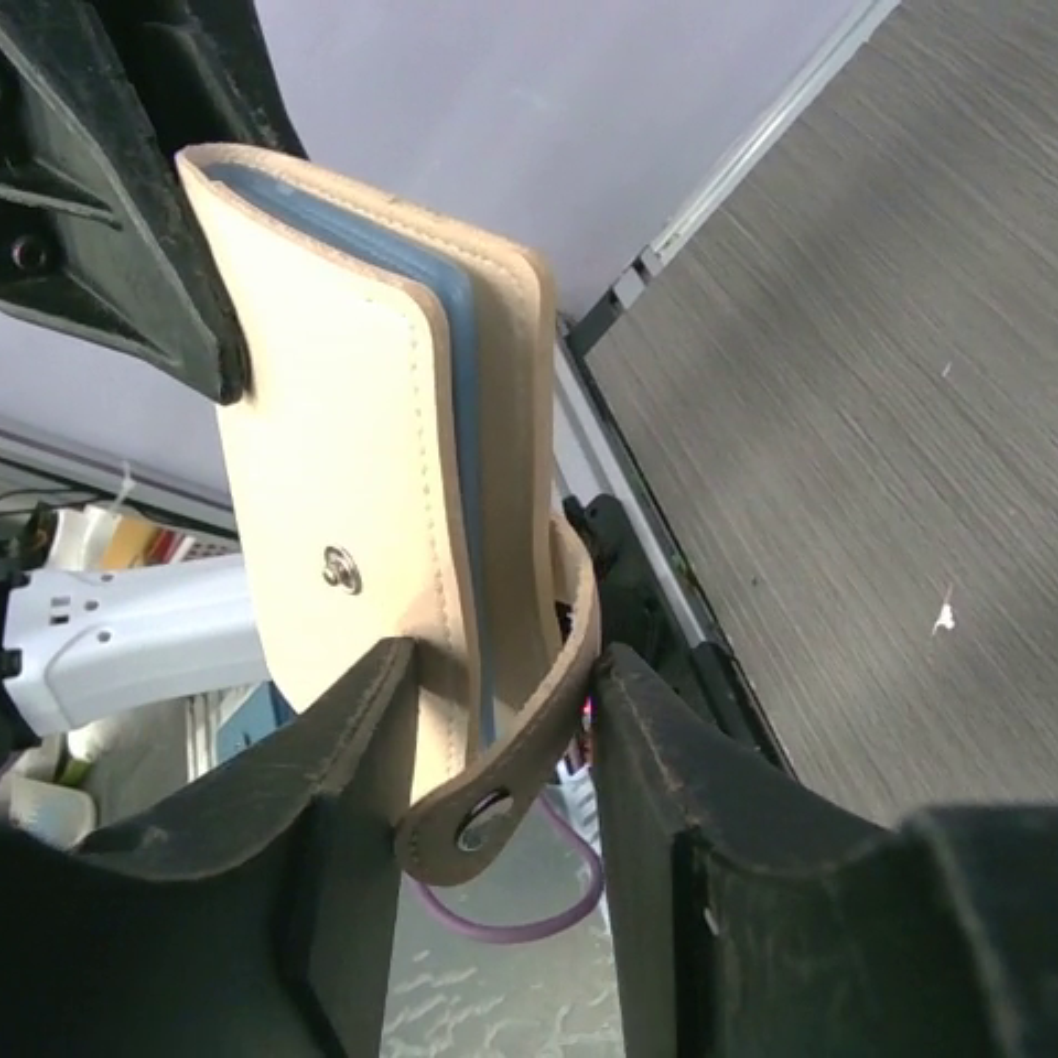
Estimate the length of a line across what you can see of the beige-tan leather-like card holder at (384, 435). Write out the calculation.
True span ~ 9.8 cm
Edge pixels: (359, 184), (468, 879)
Span in pixels = sqrt((468 - 359)**2 + (879 - 184)**2) = 703 px
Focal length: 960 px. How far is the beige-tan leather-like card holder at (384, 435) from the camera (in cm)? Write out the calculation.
Depth = focal length * true span / span in pixels = 960 * 9.8 / 703 = 13.4 cm
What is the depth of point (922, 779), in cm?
40.3
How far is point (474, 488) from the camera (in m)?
0.122
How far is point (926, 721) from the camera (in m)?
0.409
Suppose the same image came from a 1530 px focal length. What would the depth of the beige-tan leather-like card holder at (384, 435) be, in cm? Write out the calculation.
Depth = focal length * true span / span in pixels = 1530 * 9.8 / 703 = 21.3 cm
